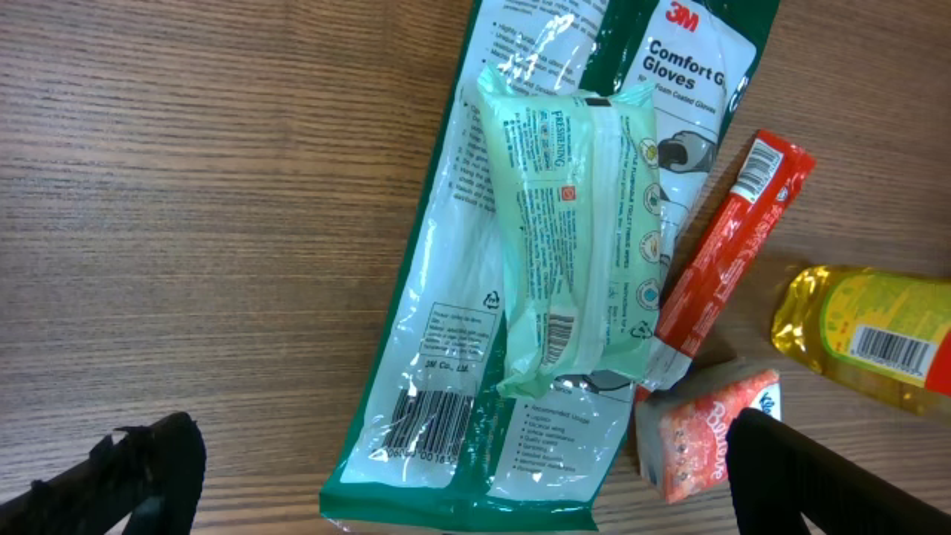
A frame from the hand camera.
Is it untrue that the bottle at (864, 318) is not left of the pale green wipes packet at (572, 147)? no
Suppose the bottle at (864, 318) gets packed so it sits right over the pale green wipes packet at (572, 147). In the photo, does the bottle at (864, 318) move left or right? left
